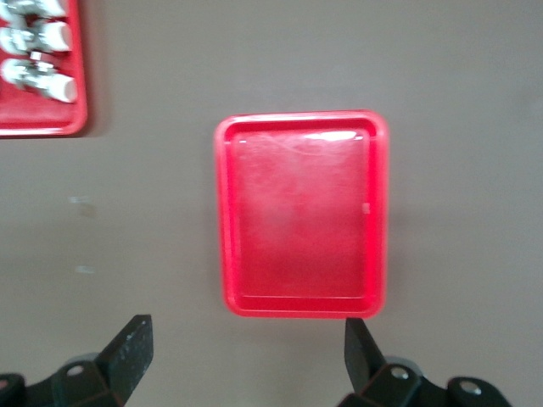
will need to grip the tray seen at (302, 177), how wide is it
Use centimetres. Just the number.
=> 26.3
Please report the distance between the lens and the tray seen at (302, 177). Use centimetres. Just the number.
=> 53.7
